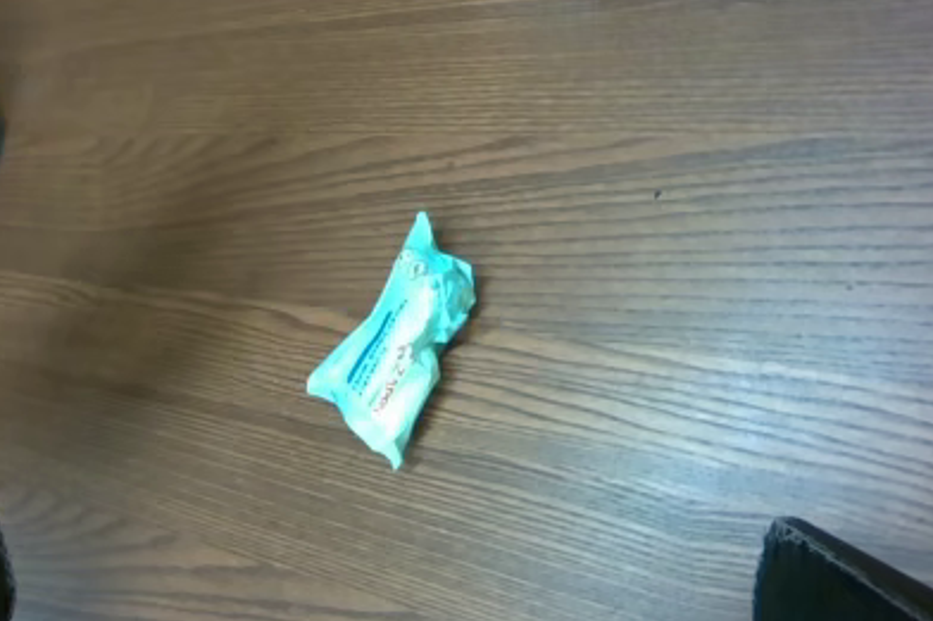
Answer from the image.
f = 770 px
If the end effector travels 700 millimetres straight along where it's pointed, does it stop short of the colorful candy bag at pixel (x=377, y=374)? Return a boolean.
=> false
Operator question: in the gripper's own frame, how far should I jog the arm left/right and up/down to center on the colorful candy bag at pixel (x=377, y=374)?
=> left by 3 millimetres, down by 163 millimetres
